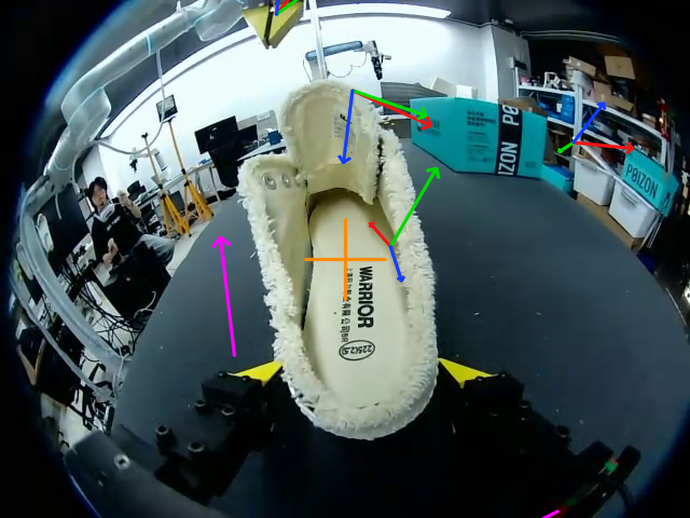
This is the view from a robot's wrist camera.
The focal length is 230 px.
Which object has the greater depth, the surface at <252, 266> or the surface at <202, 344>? The surface at <252, 266>
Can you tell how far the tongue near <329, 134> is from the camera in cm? 12.7 cm
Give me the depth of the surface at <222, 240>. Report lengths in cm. 26.5 cm
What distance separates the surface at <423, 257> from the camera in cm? 9.0 cm
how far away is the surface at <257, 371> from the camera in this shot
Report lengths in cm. 8.3 cm
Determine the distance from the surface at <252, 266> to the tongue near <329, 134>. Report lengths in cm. 14.5 cm
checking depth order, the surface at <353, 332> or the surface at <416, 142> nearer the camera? The surface at <353, 332>
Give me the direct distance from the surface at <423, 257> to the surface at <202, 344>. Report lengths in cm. 17.0 cm
